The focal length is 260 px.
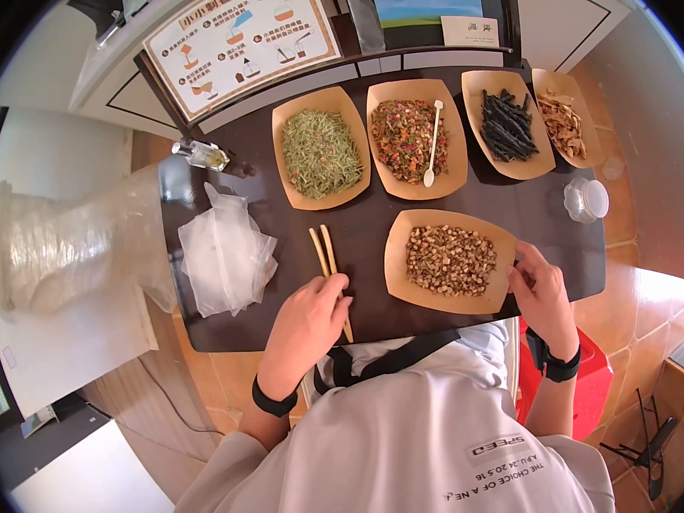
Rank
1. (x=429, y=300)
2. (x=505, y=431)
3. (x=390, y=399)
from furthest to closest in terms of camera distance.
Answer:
(x=429, y=300) > (x=390, y=399) > (x=505, y=431)

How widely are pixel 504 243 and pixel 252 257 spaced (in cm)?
34.3

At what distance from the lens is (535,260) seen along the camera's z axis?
24.7 centimetres

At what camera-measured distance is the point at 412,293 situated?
12.86 inches

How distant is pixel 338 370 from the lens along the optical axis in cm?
38.5

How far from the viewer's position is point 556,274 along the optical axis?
227mm

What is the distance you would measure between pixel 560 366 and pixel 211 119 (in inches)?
26.84

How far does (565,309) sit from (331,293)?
0.918 ft

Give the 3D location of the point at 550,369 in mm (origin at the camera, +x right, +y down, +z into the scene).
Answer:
(248, 128, 215)

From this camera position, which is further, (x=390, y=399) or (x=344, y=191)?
(x=344, y=191)

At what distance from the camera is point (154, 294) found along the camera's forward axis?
3.931 ft

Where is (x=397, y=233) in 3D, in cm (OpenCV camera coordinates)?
(6.9, -3.0, 32.5)

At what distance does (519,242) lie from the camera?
27.2cm

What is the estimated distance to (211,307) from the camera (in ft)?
1.20

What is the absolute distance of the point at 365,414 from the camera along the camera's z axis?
23.7 cm

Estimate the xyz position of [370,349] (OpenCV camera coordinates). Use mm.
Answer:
(42, 139, 373)

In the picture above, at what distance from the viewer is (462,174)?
0.965 feet

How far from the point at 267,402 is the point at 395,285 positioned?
0.710 ft

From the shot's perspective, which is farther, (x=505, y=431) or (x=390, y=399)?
(x=390, y=399)

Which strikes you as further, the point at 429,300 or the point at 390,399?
the point at 429,300

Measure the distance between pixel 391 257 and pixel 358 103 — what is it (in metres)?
0.21

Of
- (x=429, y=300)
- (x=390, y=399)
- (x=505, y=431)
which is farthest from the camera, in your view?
(x=429, y=300)

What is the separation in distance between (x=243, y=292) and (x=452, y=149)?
0.35 metres
